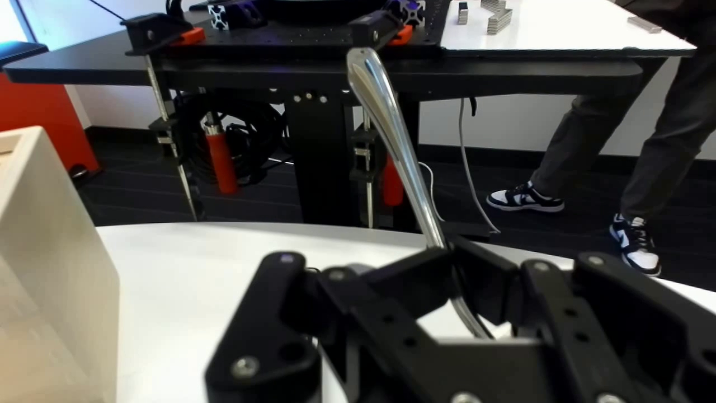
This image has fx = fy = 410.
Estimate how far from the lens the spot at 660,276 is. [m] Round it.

approx. 1.4 m

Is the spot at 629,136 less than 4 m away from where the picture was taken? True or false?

true

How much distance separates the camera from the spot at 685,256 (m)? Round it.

approx. 1.5 m

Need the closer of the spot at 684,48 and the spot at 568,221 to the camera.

the spot at 684,48

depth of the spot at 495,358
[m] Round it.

approx. 0.1 m

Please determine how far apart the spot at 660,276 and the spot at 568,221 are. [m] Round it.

approx. 0.4 m

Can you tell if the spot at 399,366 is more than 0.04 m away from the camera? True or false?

true

